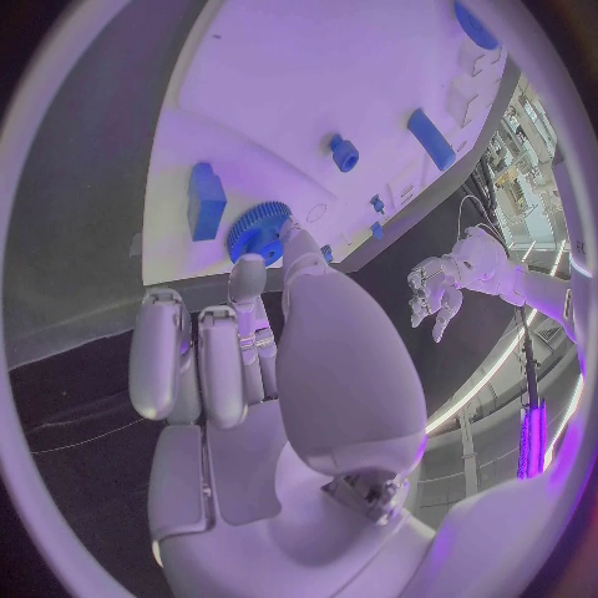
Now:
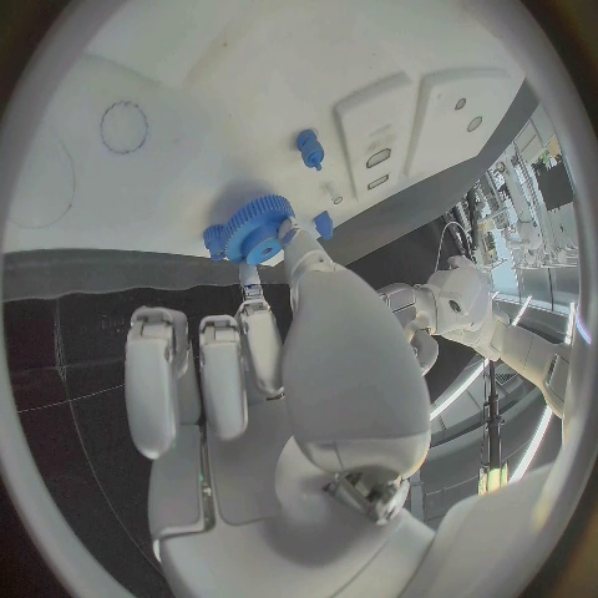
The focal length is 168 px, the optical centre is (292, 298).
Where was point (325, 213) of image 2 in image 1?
[377, 223]
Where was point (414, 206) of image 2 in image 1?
[433, 194]
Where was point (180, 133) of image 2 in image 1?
[331, 211]
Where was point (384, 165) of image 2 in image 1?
[409, 191]
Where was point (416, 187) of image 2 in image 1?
[431, 186]
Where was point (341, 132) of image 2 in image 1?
[389, 190]
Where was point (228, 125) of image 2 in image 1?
[348, 204]
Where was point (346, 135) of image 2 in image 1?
[392, 192]
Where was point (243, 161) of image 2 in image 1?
[348, 215]
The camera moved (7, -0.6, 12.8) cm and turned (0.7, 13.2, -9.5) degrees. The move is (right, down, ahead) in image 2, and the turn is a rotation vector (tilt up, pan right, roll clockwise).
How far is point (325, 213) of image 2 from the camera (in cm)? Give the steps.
In image 1: (377, 223)
Lens distortion: too large to triangulate
Depth by eye ≈ 19.0 cm
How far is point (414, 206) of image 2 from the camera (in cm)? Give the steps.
In image 1: (433, 194)
Lens distortion: too large to triangulate
Depth by eye ≈ 26.8 cm
